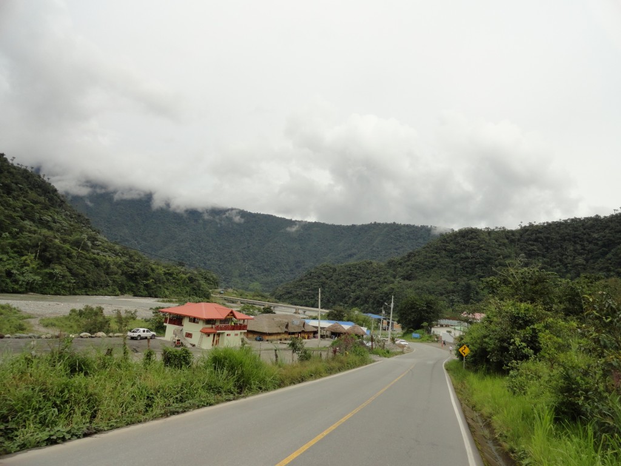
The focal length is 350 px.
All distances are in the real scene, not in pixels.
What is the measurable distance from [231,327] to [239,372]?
1268 inches

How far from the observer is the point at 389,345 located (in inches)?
2251

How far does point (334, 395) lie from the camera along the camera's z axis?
1148 cm

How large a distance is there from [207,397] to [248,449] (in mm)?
3423

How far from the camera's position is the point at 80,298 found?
6184 cm

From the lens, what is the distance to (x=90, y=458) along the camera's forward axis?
15.0 ft

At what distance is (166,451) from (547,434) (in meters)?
6.49

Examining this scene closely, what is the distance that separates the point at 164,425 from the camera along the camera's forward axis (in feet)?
20.7

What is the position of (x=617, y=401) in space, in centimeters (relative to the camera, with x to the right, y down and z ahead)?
(436, 239, 491)

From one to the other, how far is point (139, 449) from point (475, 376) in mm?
17445

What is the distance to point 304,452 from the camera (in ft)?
18.3

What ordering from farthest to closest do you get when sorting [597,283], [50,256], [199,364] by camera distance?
[50,256] → [597,283] → [199,364]

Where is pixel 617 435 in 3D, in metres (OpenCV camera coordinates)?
(4.21, 2.78, 4.73)

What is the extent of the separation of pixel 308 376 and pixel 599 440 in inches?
447

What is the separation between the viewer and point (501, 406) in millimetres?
9828

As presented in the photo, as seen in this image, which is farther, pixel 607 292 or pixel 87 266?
pixel 87 266

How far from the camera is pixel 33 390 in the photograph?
214 inches

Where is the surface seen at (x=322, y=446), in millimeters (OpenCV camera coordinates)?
(216, 3714, 6004)

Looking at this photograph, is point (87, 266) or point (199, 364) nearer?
point (199, 364)

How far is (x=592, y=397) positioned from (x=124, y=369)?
8772mm

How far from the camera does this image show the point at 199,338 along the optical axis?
37.0m

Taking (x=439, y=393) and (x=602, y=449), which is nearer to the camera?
(x=602, y=449)

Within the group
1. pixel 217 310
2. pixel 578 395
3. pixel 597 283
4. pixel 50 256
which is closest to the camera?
pixel 578 395
